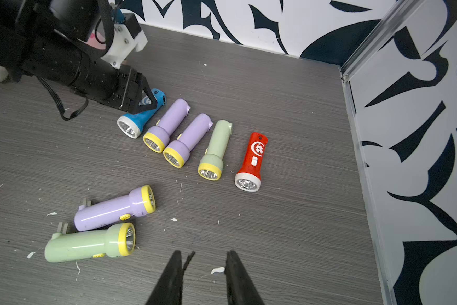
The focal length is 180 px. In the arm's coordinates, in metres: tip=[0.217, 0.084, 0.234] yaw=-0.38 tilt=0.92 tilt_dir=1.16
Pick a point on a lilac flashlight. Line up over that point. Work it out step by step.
Lilac flashlight: pixel (156, 139)
Spot straight below the gripper: (203, 252)
Error right in the picture ≈ -0.094 m
Error up in the picture ≈ 0.179 m
Picture right, in the arm's axes = (cos(yaw), sin(yaw)) = (cos(-0.38), sin(-0.38)) = (0.929, -0.371)
Picture up, in the arm's axes = (-sin(yaw), cos(yaw)) = (0.371, 0.929)
Move = error right × picture right + error up × picture up = -0.094 × (0.929, -0.371) + 0.179 × (0.371, 0.929) = (-0.021, 0.201) m
Goal = tip + move = (0.217, 0.084) + (-0.021, 0.201) = (0.196, 0.285) m
Distance to move = √((-0.021)² + 0.201²) = 0.202 m
Already lined up (within 0.02 m)? 0.202 ≥ 0.02, so no
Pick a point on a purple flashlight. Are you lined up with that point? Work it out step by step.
Purple flashlight: pixel (177, 152)
Spot straight below the gripper: (203, 252)
Error right in the picture ≈ -0.053 m
Error up in the picture ≈ 0.153 m
Picture right, in the arm's axes = (cos(yaw), sin(yaw)) = (cos(-0.38), sin(-0.38)) = (0.929, -0.371)
Picture up, in the arm's axes = (-sin(yaw), cos(yaw)) = (0.371, 0.929)
Move = error right × picture right + error up × picture up = -0.053 × (0.929, -0.371) + 0.153 × (0.371, 0.929) = (0.008, 0.162) m
Goal = tip + move = (0.217, 0.084) + (0.008, 0.162) = (0.225, 0.246) m
Distance to move = √(0.008² + 0.162²) = 0.162 m
Lined up (within 0.02 m)? 0.162 ≥ 0.02, so no
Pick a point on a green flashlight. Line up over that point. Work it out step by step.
Green flashlight: pixel (210, 169)
Spot straight below the gripper: (203, 252)
Error right in the picture ≈ 0.008 m
Error up in the picture ≈ 0.126 m
Picture right, in the arm's axes = (cos(yaw), sin(yaw)) = (cos(-0.38), sin(-0.38)) = (0.929, -0.371)
Picture up, in the arm's axes = (-sin(yaw), cos(yaw)) = (0.371, 0.929)
Move = error right × picture right + error up × picture up = 0.008 × (0.929, -0.371) + 0.126 × (0.371, 0.929) = (0.054, 0.114) m
Goal = tip + move = (0.217, 0.084) + (0.054, 0.114) = (0.271, 0.198) m
Distance to move = √(0.054² + 0.114²) = 0.126 m
Already lined up (within 0.02 m)? 0.126 ≥ 0.02, so no
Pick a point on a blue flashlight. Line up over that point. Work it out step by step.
Blue flashlight: pixel (129, 122)
Spot straight below the gripper: (203, 252)
Error right in the picture ≈ -0.146 m
Error up in the picture ≈ 0.207 m
Picture right, in the arm's axes = (cos(yaw), sin(yaw)) = (cos(-0.38), sin(-0.38)) = (0.929, -0.371)
Picture up, in the arm's axes = (-sin(yaw), cos(yaw)) = (0.371, 0.929)
Move = error right × picture right + error up × picture up = -0.146 × (0.929, -0.371) + 0.207 × (0.371, 0.929) = (-0.059, 0.246) m
Goal = tip + move = (0.217, 0.084) + (-0.059, 0.246) = (0.158, 0.330) m
Distance to move = √((-0.059)² + 0.246²) = 0.253 m
Already lined up (within 0.02 m)? 0.253 ≥ 0.02, so no
